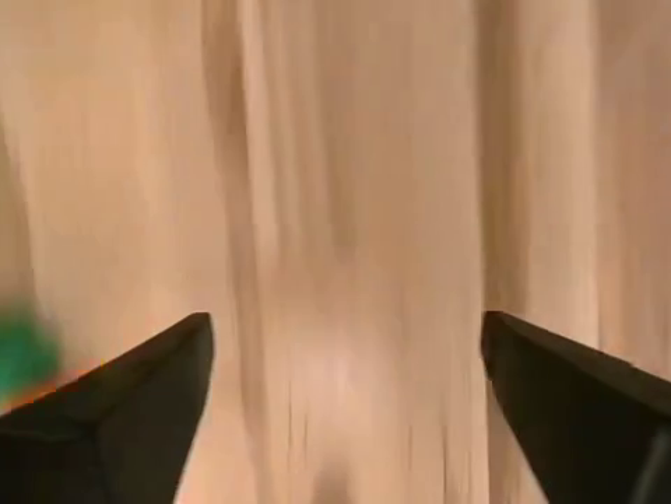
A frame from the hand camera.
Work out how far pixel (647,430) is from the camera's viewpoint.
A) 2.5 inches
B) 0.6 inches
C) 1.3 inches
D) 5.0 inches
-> A
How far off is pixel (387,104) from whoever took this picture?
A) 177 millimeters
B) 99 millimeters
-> A
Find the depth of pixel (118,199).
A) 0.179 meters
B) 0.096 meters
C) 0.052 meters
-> A
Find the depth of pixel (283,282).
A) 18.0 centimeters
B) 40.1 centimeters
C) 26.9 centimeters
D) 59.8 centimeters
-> A
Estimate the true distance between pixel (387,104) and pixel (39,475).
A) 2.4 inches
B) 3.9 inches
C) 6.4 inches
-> C
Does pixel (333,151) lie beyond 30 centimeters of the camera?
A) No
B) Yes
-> A
